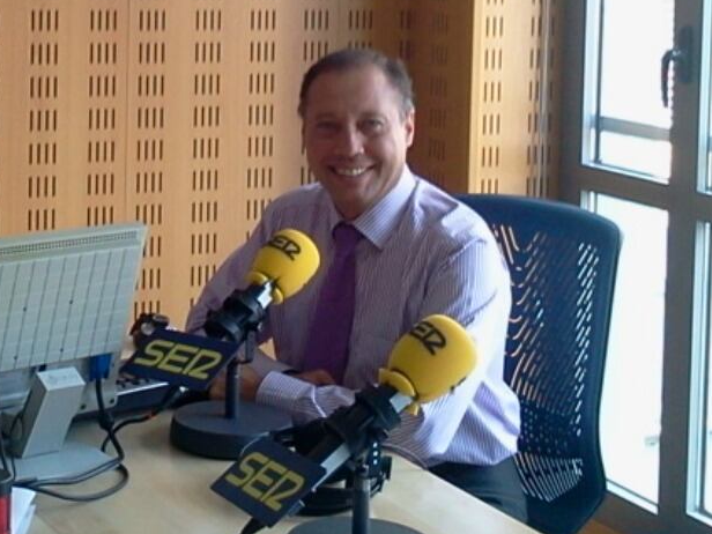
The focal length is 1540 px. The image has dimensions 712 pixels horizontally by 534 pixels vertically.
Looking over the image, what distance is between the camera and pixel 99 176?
3.72 meters

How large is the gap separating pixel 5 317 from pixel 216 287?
829 mm

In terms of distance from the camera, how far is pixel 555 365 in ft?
8.95

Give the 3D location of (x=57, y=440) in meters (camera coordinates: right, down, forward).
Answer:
(-0.45, 0.26, 2.30)

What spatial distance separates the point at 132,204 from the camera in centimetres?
378

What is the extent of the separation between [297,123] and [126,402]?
1589 mm

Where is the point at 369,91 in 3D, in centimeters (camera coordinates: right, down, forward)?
(2, -31, 272)

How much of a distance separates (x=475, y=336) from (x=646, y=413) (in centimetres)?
146

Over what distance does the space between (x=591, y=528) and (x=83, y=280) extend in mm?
2099

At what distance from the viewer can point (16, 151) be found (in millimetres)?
3598

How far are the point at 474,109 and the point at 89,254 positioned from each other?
186 cm

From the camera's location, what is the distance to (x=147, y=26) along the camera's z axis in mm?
3713

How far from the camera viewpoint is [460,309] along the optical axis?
253 centimetres

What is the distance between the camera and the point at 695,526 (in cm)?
358

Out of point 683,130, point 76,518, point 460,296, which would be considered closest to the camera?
point 76,518

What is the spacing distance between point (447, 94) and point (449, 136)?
0.36 feet

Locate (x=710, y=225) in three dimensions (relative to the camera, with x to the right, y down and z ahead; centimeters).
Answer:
(80, -9, 348)

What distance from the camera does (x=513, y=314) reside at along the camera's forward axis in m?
2.80

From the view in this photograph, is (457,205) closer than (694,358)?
Yes

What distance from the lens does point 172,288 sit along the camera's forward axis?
3870 millimetres

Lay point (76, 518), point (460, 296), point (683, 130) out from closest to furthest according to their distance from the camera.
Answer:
1. point (76, 518)
2. point (460, 296)
3. point (683, 130)

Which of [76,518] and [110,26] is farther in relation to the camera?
[110,26]

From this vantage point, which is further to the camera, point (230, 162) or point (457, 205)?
point (230, 162)
